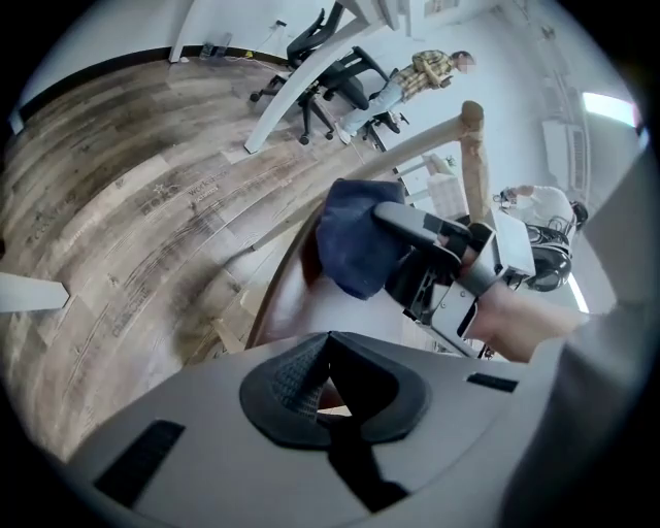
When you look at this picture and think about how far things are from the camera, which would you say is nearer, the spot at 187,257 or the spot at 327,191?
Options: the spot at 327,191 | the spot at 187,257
the spot at 327,191
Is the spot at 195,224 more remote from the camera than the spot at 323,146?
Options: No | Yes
No
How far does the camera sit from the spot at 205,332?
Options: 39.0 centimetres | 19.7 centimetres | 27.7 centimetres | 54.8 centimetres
39.0 centimetres
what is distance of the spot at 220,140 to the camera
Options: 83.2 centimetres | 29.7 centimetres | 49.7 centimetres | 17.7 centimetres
49.7 centimetres
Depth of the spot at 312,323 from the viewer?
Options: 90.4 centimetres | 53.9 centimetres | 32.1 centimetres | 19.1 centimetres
19.1 centimetres
